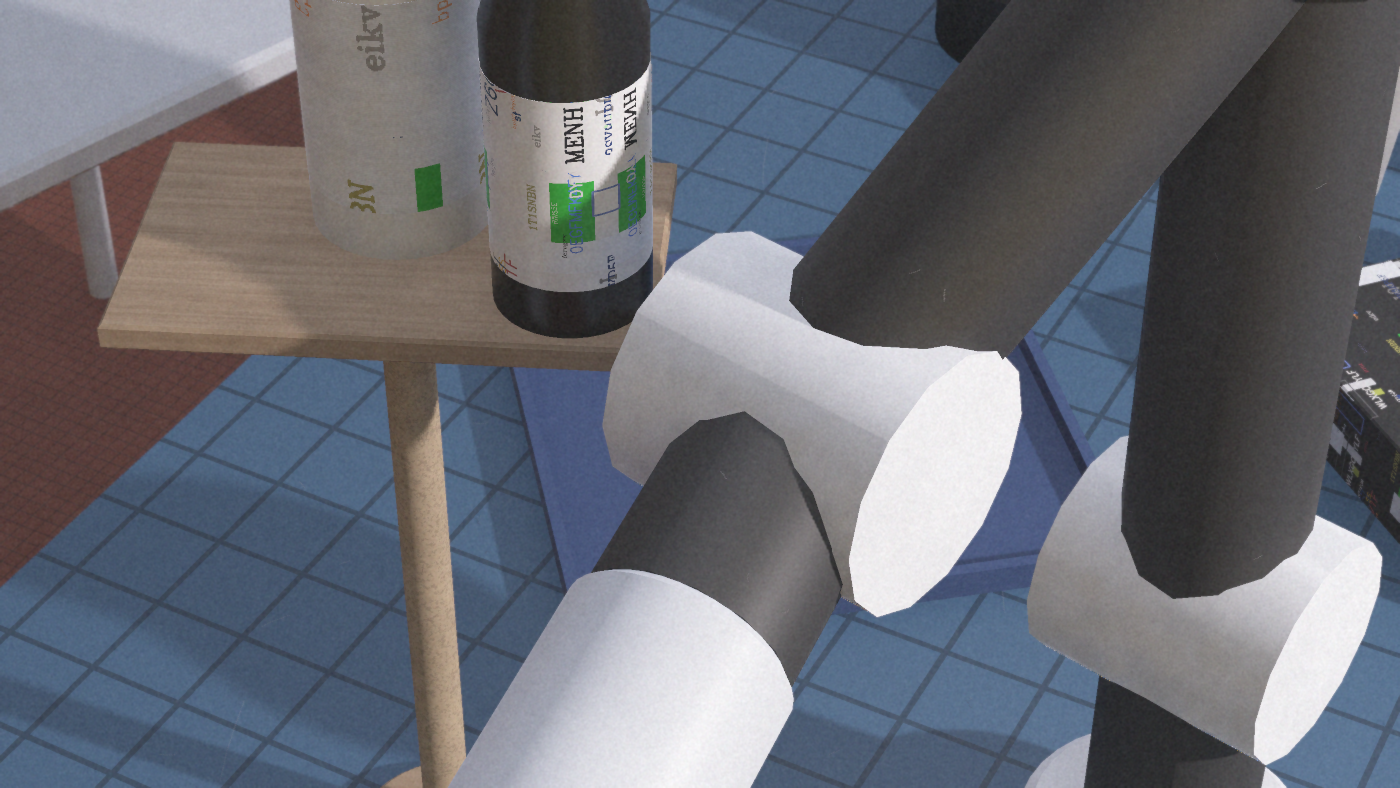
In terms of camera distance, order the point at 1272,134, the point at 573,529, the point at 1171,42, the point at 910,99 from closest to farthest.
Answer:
the point at 1171,42 → the point at 1272,134 → the point at 573,529 → the point at 910,99

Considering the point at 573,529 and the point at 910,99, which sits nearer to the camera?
the point at 573,529

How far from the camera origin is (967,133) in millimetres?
609

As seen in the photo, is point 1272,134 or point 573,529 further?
point 573,529

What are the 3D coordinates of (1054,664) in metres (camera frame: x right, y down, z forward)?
(0.125, 0.096, 0.933)

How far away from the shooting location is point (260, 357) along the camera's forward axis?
1.068 metres

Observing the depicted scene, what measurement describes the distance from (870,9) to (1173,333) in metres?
0.621

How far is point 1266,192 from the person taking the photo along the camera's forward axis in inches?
25.32

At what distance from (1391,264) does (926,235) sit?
49.8 cm

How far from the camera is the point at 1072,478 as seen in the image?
1.006 meters

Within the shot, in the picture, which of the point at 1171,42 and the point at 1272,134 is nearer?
the point at 1171,42

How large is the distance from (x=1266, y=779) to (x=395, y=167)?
35.4 centimetres

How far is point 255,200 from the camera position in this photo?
729mm

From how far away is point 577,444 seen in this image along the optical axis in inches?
40.21

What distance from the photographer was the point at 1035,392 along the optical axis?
3.435 feet

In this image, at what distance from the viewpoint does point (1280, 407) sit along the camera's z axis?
687 mm

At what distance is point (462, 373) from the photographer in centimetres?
106.0

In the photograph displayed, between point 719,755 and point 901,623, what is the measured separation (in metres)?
0.377

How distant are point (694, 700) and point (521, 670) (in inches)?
1.69

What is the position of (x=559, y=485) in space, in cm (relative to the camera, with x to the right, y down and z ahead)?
(-5.3, 3.5, 100.3)

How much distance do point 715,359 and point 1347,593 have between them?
225mm

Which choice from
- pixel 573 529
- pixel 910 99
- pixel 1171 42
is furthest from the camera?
pixel 910 99

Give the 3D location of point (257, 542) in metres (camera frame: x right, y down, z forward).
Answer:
(-0.165, 0.055, 0.982)
